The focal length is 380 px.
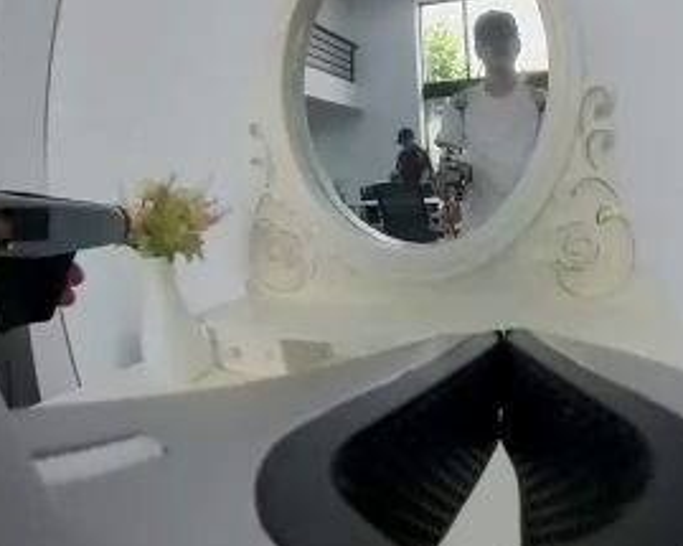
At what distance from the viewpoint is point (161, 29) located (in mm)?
843

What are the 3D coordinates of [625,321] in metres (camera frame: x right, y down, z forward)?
(0.388, 0.096, 0.465)

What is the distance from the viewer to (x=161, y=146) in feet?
2.973

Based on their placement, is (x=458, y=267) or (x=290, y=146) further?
(x=290, y=146)

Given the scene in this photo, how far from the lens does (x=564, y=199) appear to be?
1.508 feet

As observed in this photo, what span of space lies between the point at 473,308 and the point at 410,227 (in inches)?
6.52

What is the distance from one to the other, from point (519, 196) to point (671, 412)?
0.481 m

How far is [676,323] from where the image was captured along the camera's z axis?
0.440m

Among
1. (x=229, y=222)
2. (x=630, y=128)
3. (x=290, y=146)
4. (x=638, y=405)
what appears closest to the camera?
(x=638, y=405)

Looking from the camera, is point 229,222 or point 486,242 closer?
point 486,242

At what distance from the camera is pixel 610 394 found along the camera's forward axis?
7.1 cm

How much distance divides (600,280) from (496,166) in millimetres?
229

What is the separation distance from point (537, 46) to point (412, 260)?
380mm

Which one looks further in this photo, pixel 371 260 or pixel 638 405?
pixel 371 260

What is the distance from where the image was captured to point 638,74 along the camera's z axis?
14.42 inches

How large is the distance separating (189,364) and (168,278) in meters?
0.140

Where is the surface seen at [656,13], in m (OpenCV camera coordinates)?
(0.421, -0.351, 0.327)

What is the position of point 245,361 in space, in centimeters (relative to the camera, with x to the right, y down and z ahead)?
(-15.8, 14.4, 68.9)

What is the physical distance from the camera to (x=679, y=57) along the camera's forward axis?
332 mm

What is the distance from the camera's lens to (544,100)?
1.472ft

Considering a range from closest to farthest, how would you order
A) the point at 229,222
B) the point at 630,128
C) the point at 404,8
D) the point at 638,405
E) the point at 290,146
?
the point at 638,405
the point at 630,128
the point at 404,8
the point at 290,146
the point at 229,222

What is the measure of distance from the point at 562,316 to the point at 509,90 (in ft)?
1.153

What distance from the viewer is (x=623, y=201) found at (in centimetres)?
42.4
